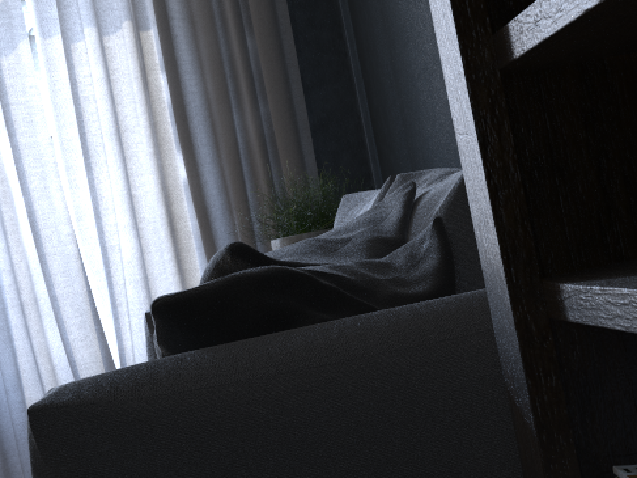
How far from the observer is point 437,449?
1171 millimetres

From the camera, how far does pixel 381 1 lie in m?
3.75

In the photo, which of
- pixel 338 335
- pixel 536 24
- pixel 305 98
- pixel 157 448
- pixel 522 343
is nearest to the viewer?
pixel 536 24

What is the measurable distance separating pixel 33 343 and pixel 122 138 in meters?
0.80

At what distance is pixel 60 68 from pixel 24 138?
30cm

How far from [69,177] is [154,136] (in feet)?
1.12

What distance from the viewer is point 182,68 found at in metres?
4.38

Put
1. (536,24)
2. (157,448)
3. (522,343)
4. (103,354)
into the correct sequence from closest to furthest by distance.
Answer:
(536,24), (522,343), (157,448), (103,354)

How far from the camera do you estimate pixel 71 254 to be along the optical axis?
433 centimetres

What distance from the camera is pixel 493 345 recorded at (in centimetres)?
122

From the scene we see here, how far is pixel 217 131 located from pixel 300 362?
128 inches

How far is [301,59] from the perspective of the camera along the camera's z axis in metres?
4.63

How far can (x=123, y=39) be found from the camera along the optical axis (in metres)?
4.38

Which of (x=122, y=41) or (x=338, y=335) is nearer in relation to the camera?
(x=338, y=335)

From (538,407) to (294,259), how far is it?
0.66 metres

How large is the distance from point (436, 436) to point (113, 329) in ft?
10.9

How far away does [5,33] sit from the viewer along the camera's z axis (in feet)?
14.1

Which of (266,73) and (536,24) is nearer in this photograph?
(536,24)

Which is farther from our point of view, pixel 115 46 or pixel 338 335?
pixel 115 46

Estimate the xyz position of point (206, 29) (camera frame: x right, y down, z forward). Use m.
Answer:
(-0.42, -0.79, 4.38)

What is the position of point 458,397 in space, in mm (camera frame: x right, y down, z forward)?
(143, 161, 1186)

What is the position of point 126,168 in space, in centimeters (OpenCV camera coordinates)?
(-71, -26, 435)

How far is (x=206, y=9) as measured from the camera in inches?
172
